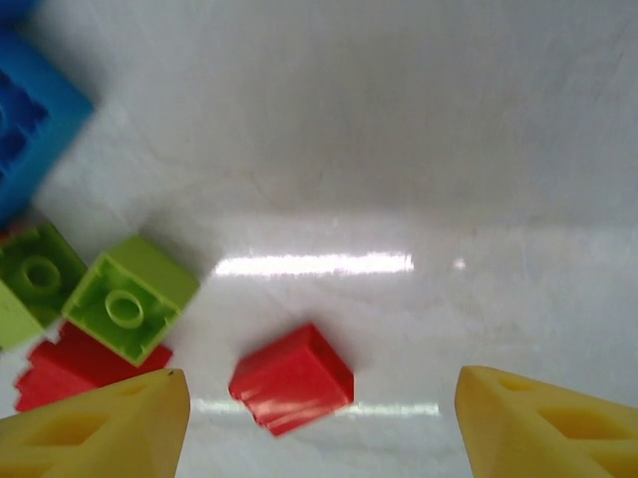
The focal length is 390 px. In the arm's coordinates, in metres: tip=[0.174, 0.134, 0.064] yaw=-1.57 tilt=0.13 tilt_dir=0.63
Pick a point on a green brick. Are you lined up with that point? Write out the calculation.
Green brick: pixel (131, 297)
Going straight down, the gripper lands at: (330, 280)
Offset right in the image ≈ -0.067 m
Offset up in the image ≈ 0.001 m
Image right, in the arm's axes = (cos(yaw), sin(yaw)) = (cos(-1.57), sin(-1.57)) = (0.001, -1.000)
Image up, in the arm's axes = (-sin(yaw), cos(yaw)) = (1.000, 0.001)
Move = offset right × image right + offset up × image up = -0.067 × (0.001, -1.000) + 0.001 × (1.000, 0.001) = (0.001, 0.067) m
New position = tip + move = (0.174, 0.134) + (0.001, 0.067) = (0.175, 0.201) m
Distance to move = √(0.001² + 0.067²) = 0.067 m
Lined up (within 0.02 m)? 0.067 ≥ 0.02, so no
